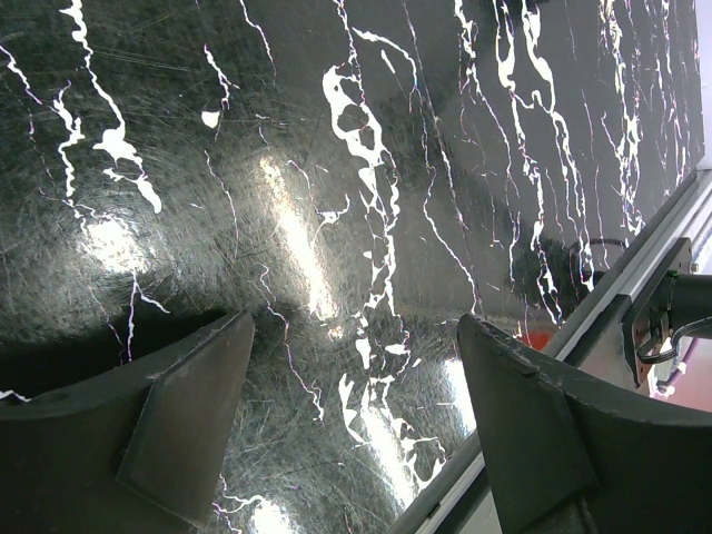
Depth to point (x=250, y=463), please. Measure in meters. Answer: 0.158 meters
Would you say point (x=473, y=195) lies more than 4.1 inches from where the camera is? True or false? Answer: True
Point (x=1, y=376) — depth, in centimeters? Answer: 11.2 centimeters
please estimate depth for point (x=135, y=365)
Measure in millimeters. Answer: 96 millimeters
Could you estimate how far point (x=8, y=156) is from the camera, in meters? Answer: 0.111 meters
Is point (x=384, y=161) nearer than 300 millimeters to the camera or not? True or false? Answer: True
